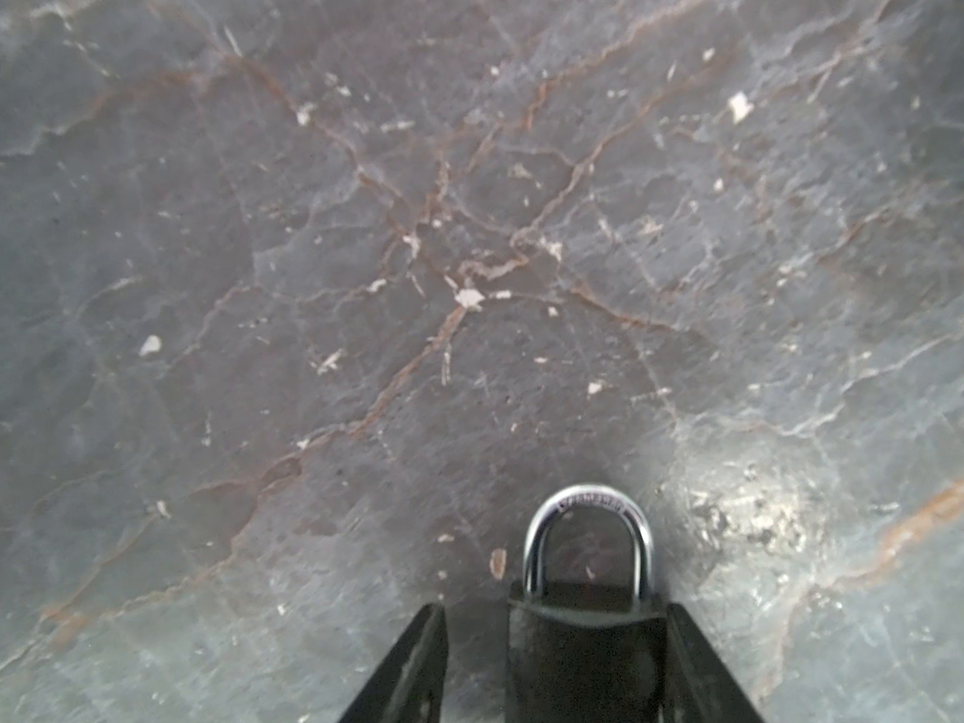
hand lateral shift for the black padlock seen at 579,676 - right: 7 millimeters
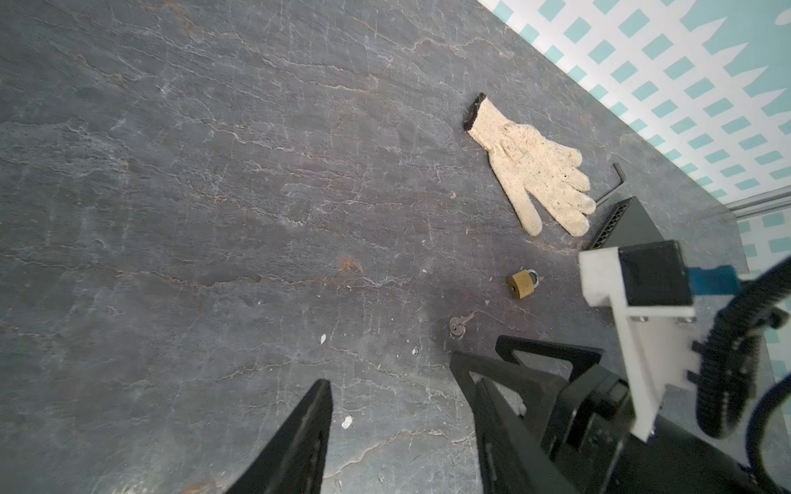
hand lateral shift for the cream knitted glove seen at 530,171 - right: 176 millimeters
